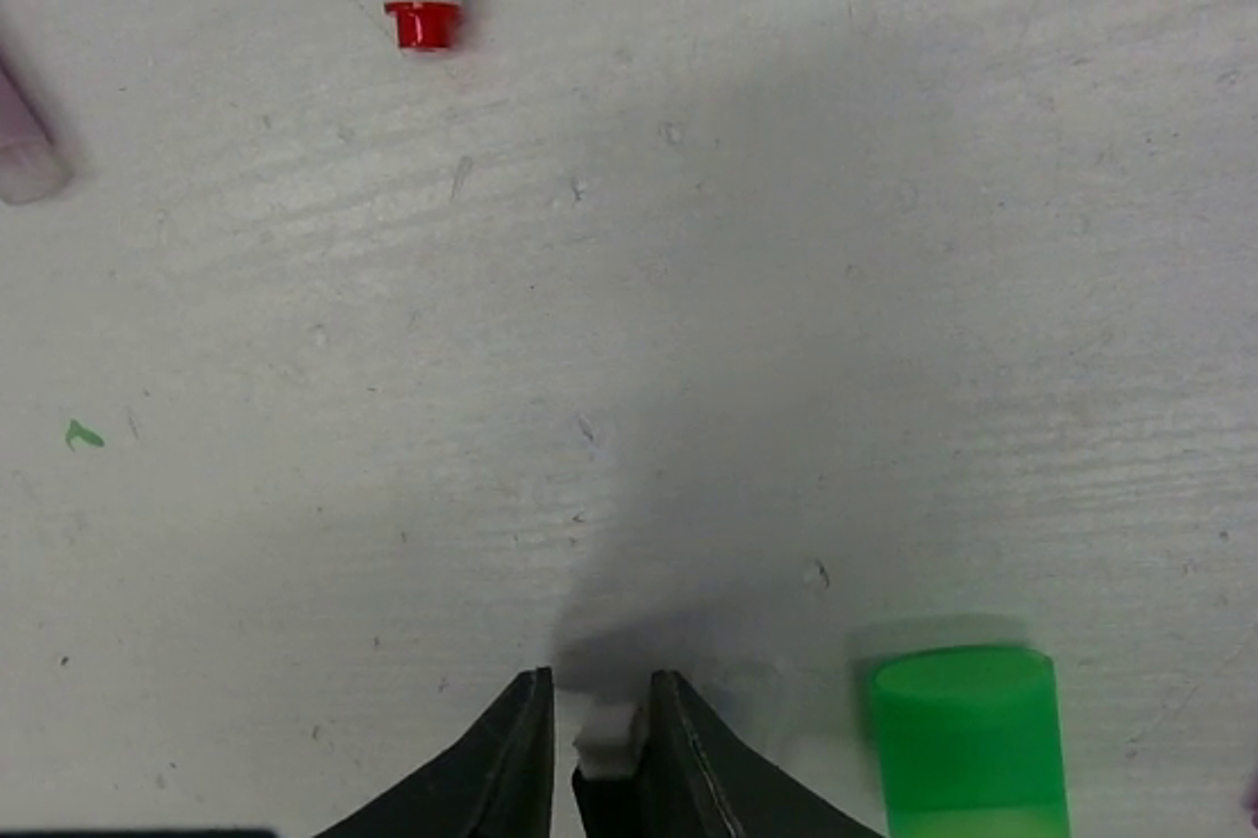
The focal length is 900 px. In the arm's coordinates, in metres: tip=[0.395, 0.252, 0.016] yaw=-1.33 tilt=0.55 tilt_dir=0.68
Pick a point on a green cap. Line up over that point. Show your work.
Green cap: at (966, 718)
Going straight down, the gripper lands at: (603, 653)
Offset right in the picture ≈ 0.057 m
Offset up in the picture ≈ 0.001 m
Picture right, in the arm's axes = (cos(yaw), sin(yaw)) = (cos(-1.33), sin(-1.33)) = (0.238, -0.971)
Picture up, in the arm's axes = (-sin(yaw), cos(yaw)) = (0.971, 0.238)
Move = offset right × picture right + offset up × picture up = 0.057 × (0.238, -0.971) + 0.001 × (0.971, 0.238) = (0.015, -0.055) m
New position = tip + move = (0.395, 0.252) + (0.015, -0.055) = (0.410, 0.197) m
Length of the move = √(0.015² + (-0.055)²) = 0.057 m
Already lined up (within 0.02 m)? 0.057 ≥ 0.02, so no
